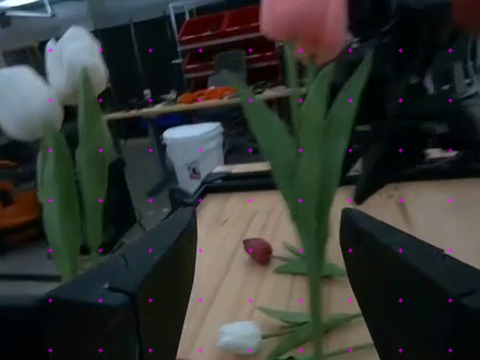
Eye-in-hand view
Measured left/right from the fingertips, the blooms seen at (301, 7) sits 2 cm right.
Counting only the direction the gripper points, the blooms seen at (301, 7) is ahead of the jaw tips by 8 cm.
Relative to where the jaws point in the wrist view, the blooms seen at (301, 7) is 7 cm up.
